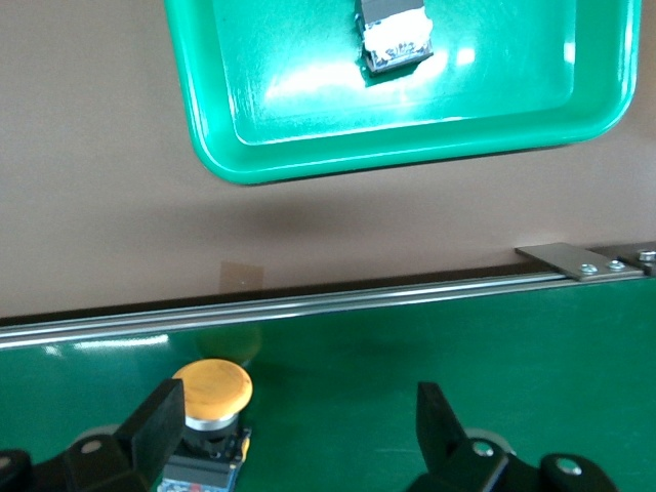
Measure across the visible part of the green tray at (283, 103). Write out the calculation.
True size: about 25.3 cm
Opposite edges: (182, 91), (632, 91)
Size in the image = 632 - 182 = 450 px
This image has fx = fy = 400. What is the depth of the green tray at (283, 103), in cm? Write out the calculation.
Distance = focal length * true size / size in the image = 400 * 25.3 / 450 = 22.5 cm
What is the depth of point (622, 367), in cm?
21.1
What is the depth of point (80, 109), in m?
0.246
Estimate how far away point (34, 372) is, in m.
0.207
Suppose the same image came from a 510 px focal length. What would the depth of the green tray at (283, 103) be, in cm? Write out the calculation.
Distance = focal length * true size / size in the image = 510 * 25.3 / 450 = 28.7 cm
